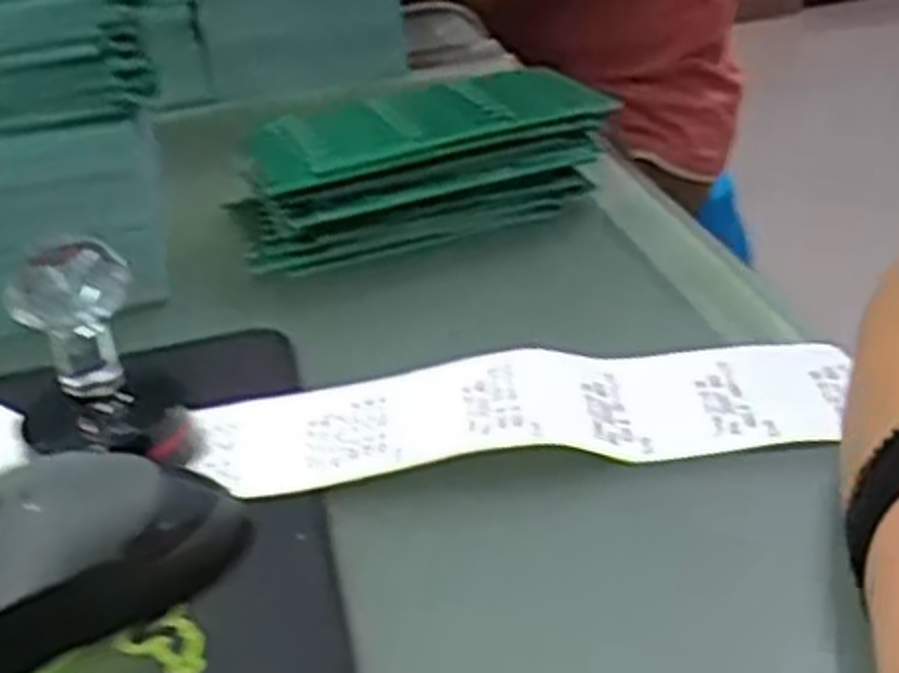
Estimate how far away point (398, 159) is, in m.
0.497
